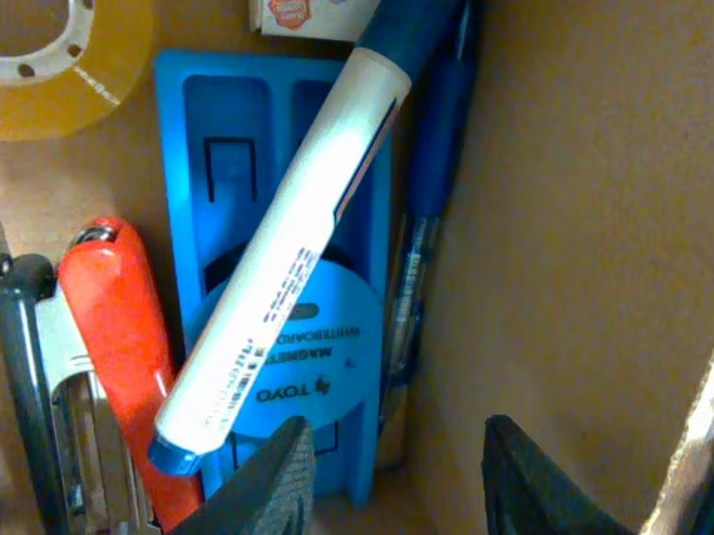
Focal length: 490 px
Which of the blue plastic tray near (210, 164) or the yellow tape roll near (17, 67) is nearest the gripper's fingertips?
The blue plastic tray.
What advance is still needed to bring the fingertips level with the blue pen near (439, 134)?
Approx. 6.1 cm.
What vertical correction in the tool frame aligns the tool tip with the blue pen near (439, 134)?
4.8 cm up.
what sideways move puts the gripper in line with the blue pen near (439, 134)?
1.0 cm to the right.
